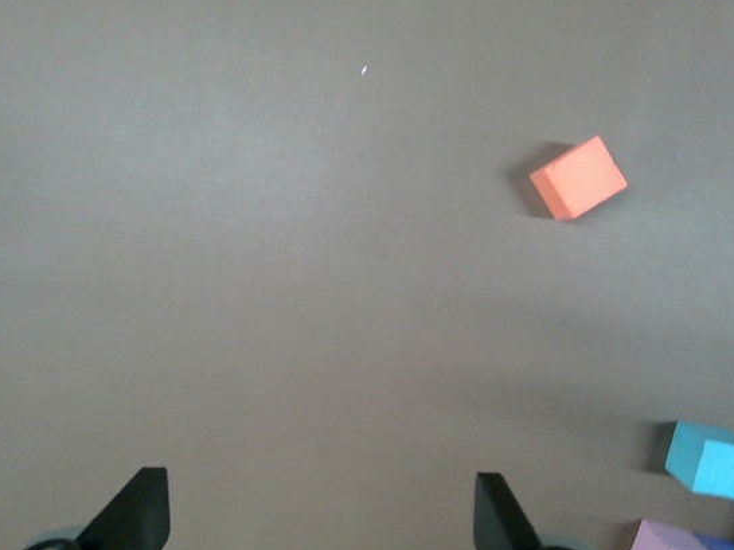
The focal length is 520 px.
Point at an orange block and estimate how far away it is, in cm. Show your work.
Pixel: (585, 176)
Edge pixels: (563, 155), (594, 206)
Size in pixels = sqrt((594 - 563)**2 + (206 - 155)**2) = 60 px
Actual size ~ 6.1 cm
Depth = focal length * actual size / size in pixels = 520 * 6.1 / 60 = 52.9 cm
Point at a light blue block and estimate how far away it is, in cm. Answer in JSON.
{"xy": [714, 461], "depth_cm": 56.1}
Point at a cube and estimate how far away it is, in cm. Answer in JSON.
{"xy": [663, 545], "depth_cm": 59.2}
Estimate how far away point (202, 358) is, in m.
0.647
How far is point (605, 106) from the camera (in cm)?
57.4
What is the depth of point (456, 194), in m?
0.598
